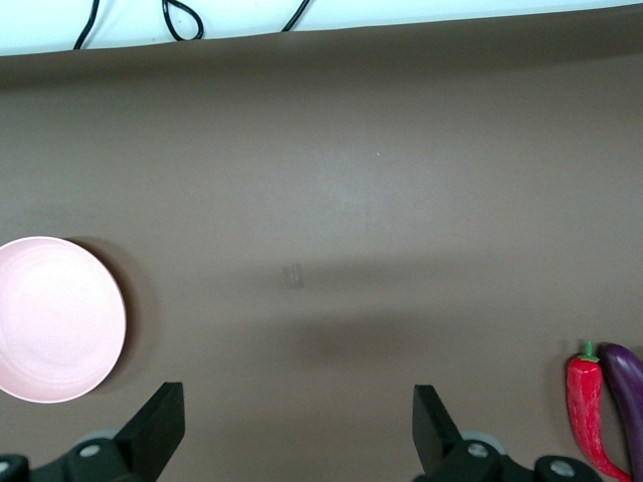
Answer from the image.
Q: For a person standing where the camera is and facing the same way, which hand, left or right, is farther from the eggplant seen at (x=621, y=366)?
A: left
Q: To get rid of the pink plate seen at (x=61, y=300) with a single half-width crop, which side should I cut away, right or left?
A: left
